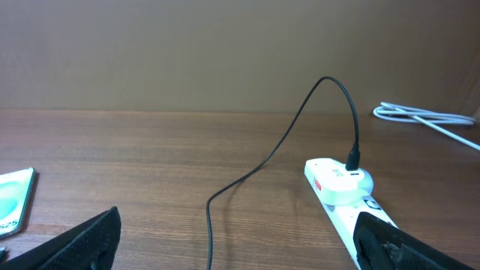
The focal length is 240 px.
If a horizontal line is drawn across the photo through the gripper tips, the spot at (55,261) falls below it.
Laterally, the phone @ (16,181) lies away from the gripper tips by 35 centimeters to the left.
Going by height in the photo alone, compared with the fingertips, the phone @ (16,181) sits higher.
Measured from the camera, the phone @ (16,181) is 37 centimeters away.
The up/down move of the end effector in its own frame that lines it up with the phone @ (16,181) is 15 centimeters down.
